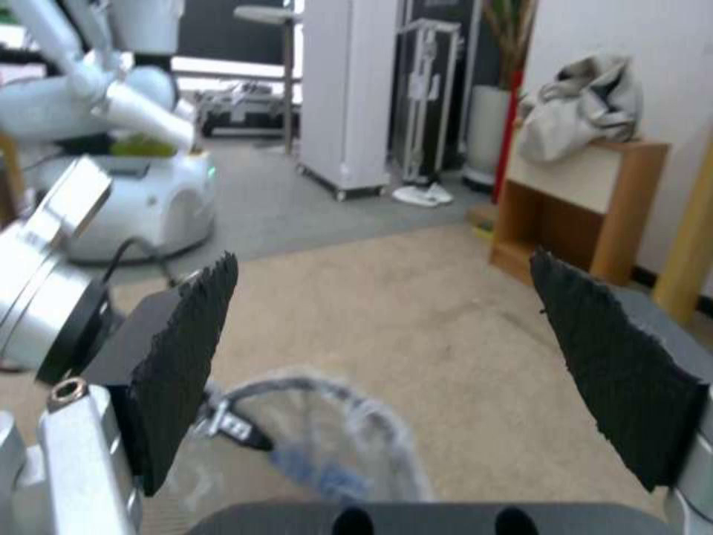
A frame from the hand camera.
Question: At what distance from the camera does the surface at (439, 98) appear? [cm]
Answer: I'd say 228.3 cm.

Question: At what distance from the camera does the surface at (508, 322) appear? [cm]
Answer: I'd say 116.7 cm.

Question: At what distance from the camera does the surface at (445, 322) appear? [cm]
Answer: I'd say 113.0 cm.

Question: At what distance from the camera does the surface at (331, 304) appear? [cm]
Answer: I'd say 114.9 cm.

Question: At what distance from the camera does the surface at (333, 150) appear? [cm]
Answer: I'd say 200.7 cm.

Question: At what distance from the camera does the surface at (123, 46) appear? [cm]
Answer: I'd say 119.0 cm.

